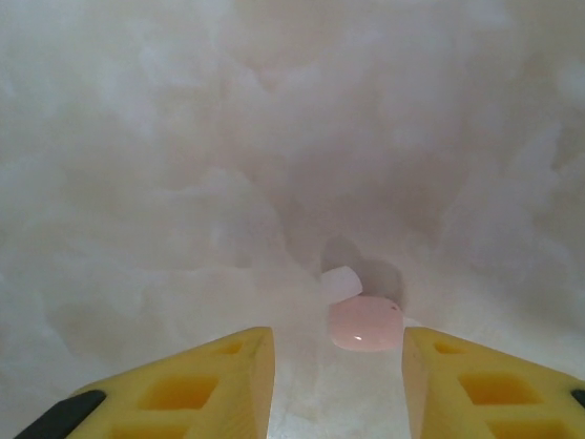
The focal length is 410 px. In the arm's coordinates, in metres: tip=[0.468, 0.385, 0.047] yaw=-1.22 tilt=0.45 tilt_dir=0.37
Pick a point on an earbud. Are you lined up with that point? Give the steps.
Earbud: at (366, 322)
Where the gripper would land: (338, 307)
Error right in the picture ≈ 0.009 m
Error up in the picture ≈ -0.004 m
Picture right, in the arm's axes = (cos(yaw), sin(yaw)) = (cos(-1.22), sin(-1.22)) = (0.344, -0.939)
Picture up, in the arm's axes = (-sin(yaw), cos(yaw)) = (0.939, 0.344)
Move = error right * picture right + error up * picture up = 0.009 * (0.344, -0.939) + (-0.004) * (0.939, 0.344) = (-0.001, -0.010) m
Target = tip + move = (0.468, 0.385) + (-0.001, -0.010) = (0.467, 0.375) m
Distance to move = sqrt((-0.001)^2 + (-0.010)^2) = 0.010 m
Lined up (within 0.02 m)? 0.010 < 0.02, so yes
